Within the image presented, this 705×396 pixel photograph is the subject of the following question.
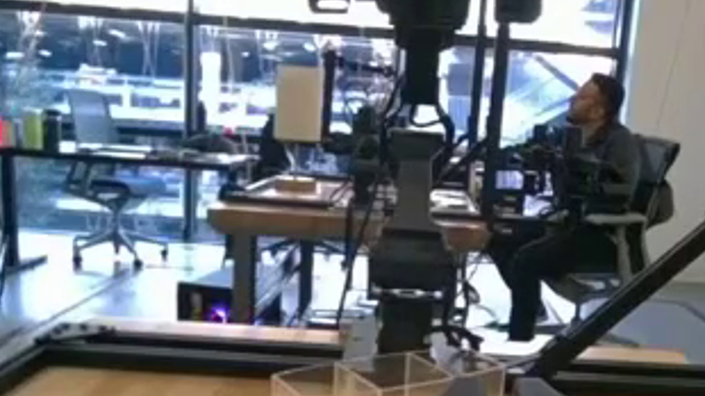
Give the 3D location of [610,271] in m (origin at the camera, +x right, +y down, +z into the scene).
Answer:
(1.109, 0.313, 3.056)

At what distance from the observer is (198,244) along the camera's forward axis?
14.357ft

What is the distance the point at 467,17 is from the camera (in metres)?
0.588

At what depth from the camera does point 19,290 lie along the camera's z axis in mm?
4052

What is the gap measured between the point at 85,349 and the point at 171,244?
12.251 feet

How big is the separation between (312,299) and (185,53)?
2.002m

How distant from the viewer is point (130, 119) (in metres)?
4.461

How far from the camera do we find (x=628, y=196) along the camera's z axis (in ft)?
9.379

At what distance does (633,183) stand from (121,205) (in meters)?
2.886

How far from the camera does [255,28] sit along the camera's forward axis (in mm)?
4401

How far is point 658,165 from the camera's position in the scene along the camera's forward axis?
2.950 metres

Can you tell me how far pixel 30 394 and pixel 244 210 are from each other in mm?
1346

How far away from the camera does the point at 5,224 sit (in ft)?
13.987

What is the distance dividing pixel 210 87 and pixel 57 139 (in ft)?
2.835

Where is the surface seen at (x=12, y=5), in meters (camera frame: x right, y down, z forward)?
(-1.867, -1.047, 4.459)

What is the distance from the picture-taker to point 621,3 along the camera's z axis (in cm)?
445.6

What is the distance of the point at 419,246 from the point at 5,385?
0.404 meters

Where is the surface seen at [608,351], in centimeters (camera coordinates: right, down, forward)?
(30.1, 17.9, 82.8)
